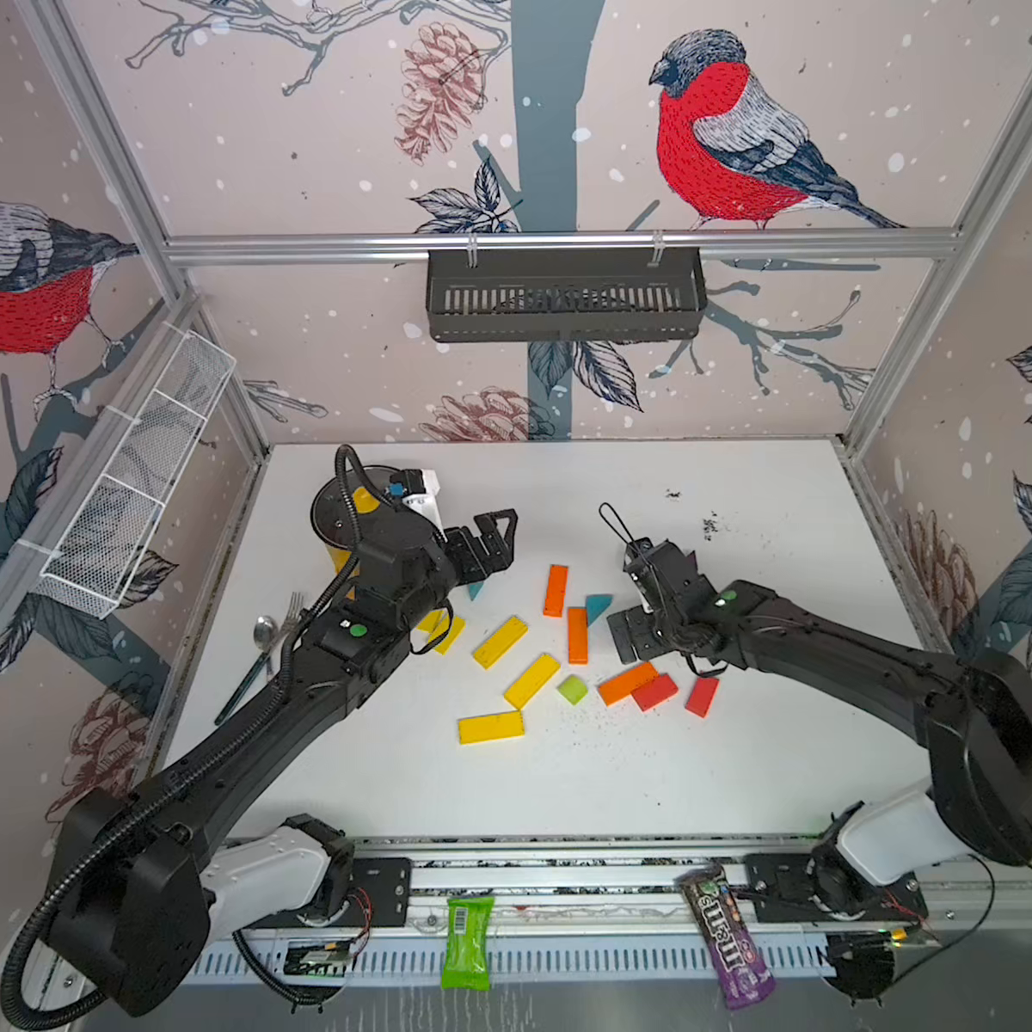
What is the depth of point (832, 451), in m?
1.222
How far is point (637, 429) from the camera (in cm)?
124.9
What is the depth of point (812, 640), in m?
0.554
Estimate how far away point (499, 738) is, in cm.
86.7
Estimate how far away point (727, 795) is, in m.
0.831
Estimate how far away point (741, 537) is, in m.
1.087
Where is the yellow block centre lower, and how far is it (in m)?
(543, 666), 0.934 m
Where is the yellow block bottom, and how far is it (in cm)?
(503, 725), 87.2 cm
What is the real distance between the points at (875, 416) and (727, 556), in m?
0.444
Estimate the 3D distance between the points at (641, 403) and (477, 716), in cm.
66.3
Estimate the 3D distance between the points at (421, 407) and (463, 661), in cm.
51.3
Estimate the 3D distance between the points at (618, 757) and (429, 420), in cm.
71.1
